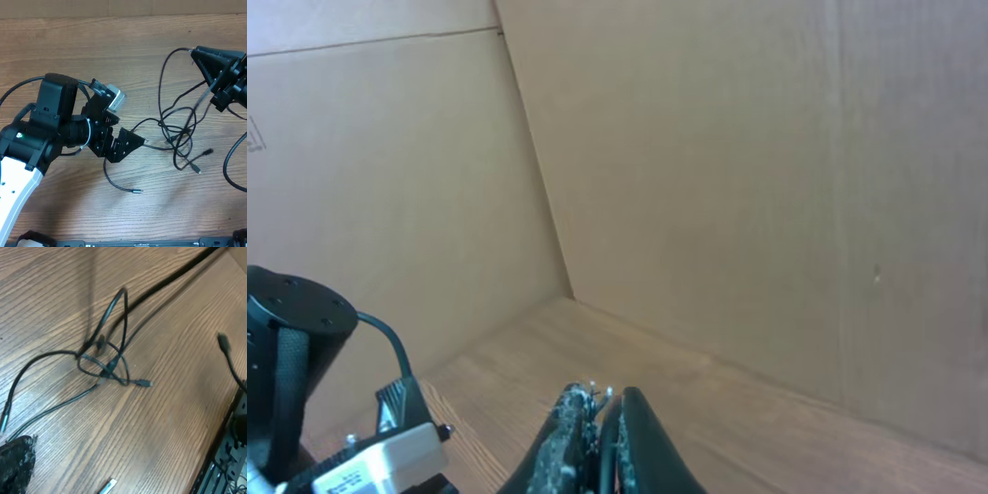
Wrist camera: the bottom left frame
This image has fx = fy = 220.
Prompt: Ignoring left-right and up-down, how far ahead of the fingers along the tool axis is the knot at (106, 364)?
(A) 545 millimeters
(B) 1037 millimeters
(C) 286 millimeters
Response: (C) 286 millimeters

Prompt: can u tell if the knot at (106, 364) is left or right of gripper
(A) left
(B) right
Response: (A) left

